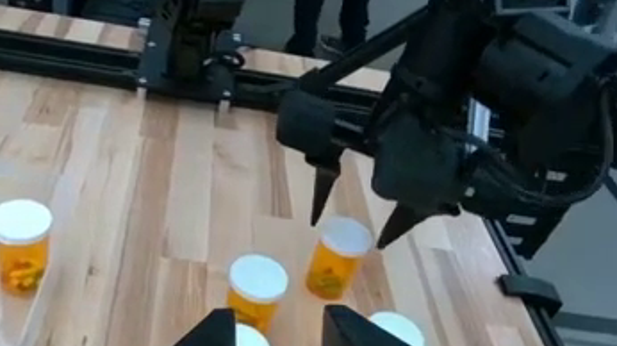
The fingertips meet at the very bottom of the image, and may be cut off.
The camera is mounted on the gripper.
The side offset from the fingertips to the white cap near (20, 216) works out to 17 centimetres left.
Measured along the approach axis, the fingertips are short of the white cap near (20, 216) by 32 centimetres.
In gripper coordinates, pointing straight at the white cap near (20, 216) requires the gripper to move down.
